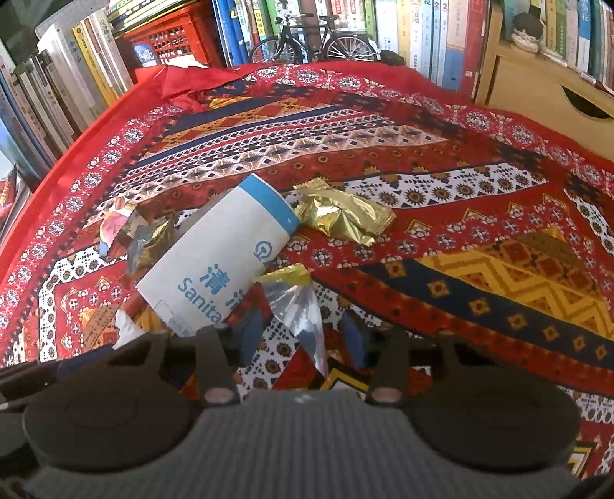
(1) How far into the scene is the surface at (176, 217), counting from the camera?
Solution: about 23.7cm
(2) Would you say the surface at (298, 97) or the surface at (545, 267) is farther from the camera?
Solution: the surface at (298, 97)
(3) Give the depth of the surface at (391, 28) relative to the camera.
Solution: about 26.8cm
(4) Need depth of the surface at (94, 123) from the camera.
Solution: about 31.5cm
